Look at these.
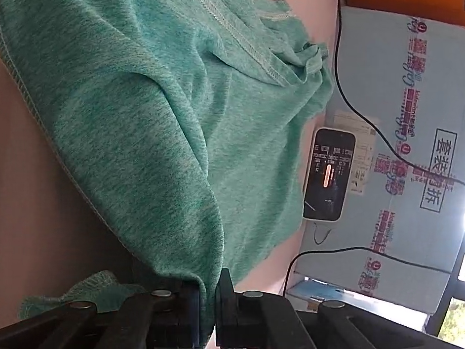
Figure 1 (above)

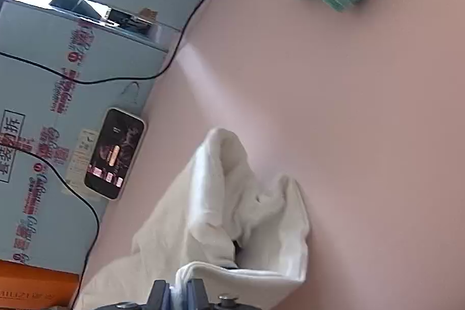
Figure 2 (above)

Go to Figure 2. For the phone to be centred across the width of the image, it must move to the right.
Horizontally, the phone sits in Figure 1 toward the right.
